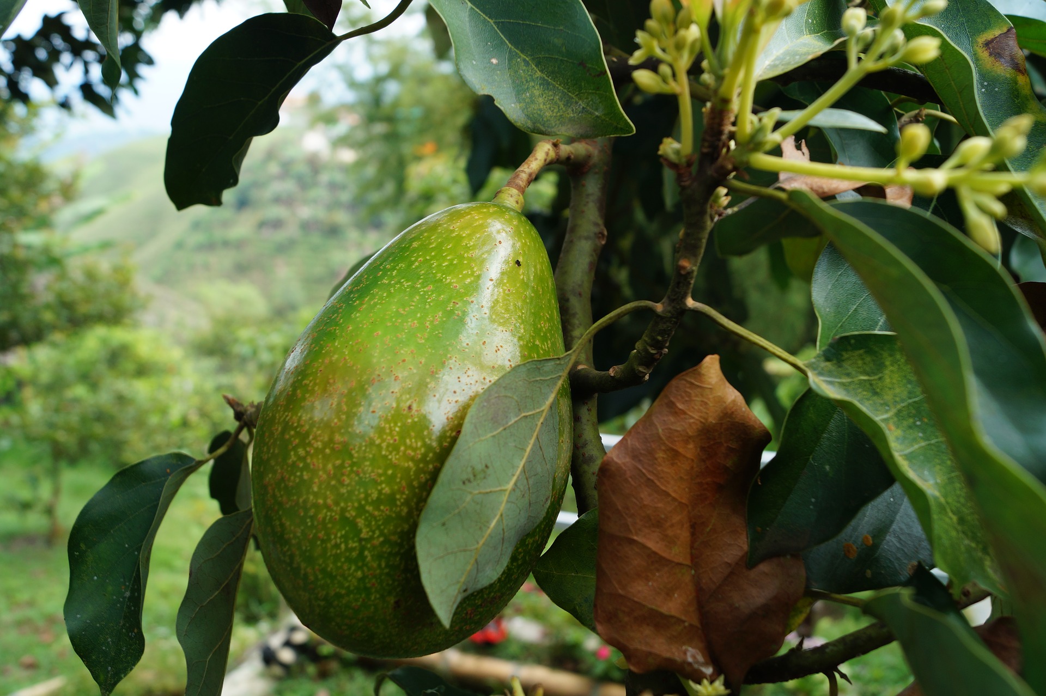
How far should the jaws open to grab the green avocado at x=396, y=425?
10.0 cm
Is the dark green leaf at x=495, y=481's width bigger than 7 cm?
nope
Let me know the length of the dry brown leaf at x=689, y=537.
9.5 cm
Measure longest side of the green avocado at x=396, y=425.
15.0 cm
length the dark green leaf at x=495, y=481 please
8.5 cm
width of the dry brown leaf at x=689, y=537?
6.2 cm
